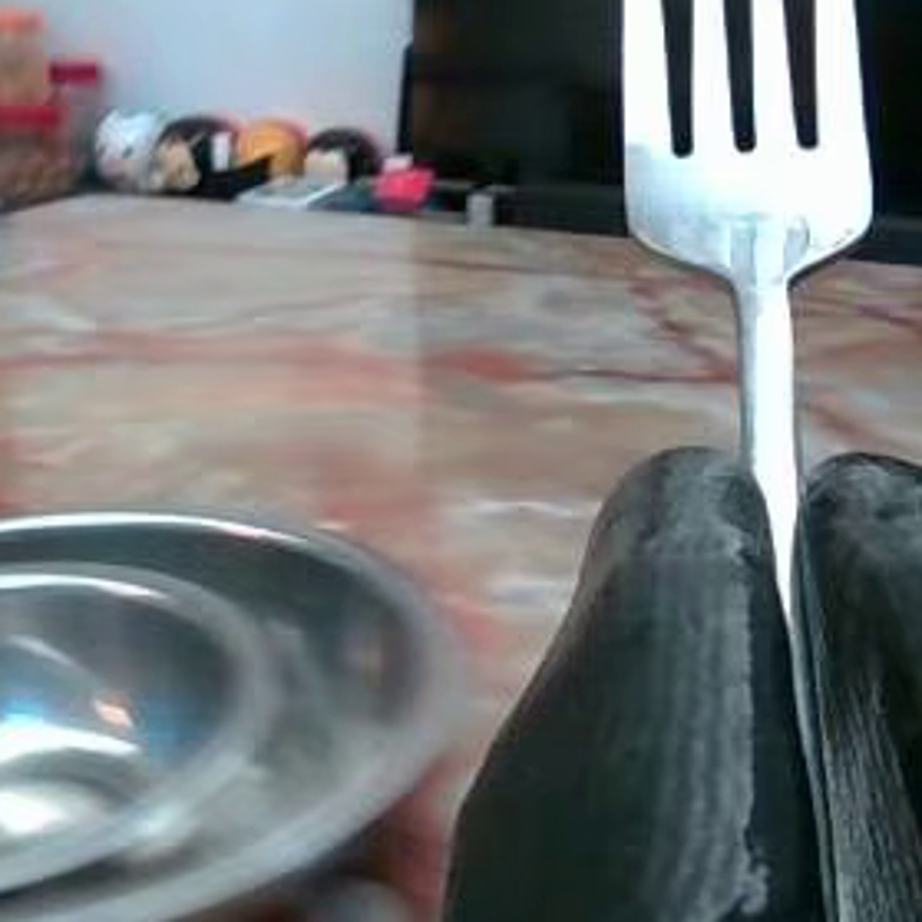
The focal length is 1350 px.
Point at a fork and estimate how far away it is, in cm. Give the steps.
Location: (765, 216)
Opposite edges: (633, 231), (870, 209)
Apparent size = √((870 - 633)² + (231 - 209)²) = 238 px
Real size ≈ 2.1 cm
Depth = focal length × real size / apparent size = 1350 × 2.1 / 238 = 11.9 cm
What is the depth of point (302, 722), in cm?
26.6
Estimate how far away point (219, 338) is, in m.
0.659
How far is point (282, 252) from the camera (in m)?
0.855
